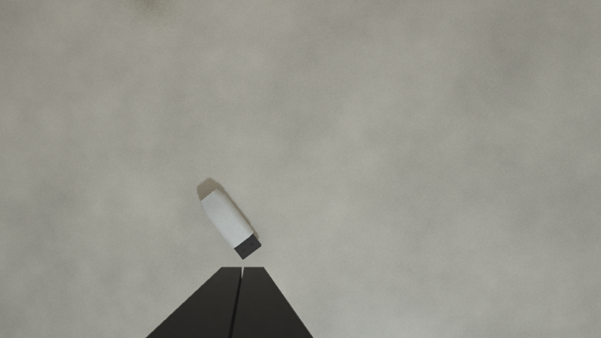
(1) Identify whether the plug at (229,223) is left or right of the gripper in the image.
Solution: Left
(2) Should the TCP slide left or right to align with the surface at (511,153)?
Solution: Right
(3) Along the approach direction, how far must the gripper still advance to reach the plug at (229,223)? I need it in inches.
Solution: 3.6 in
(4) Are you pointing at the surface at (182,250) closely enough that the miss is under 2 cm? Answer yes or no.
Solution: No
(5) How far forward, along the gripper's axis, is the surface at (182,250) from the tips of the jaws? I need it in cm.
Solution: 10.1 cm
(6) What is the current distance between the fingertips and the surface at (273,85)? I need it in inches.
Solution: 4.9 in
